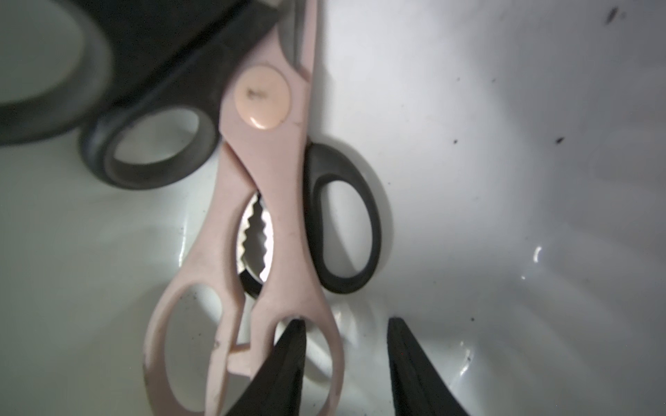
Question: gripper pushed 2.6 cm where it points... still short of the storage box at (504, 180)?
Answer: No.

Question: How much do I need to move up or down, in my own frame, to center the gripper on the storage box at (504, 180)? Answer in a sentence.
Answer: From the hand camera's perspective, the storage box at (504, 180) is offset from the gripper centerline by 5.9 cm up.

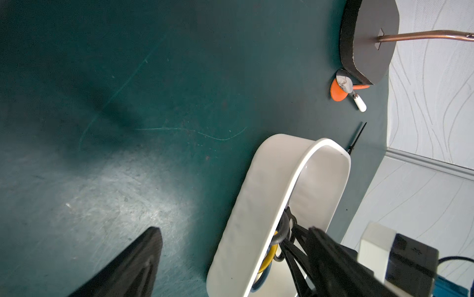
Question: gripper pushed 5 cm where it points... still short of the box at (256, 206)?
Answer: Yes.

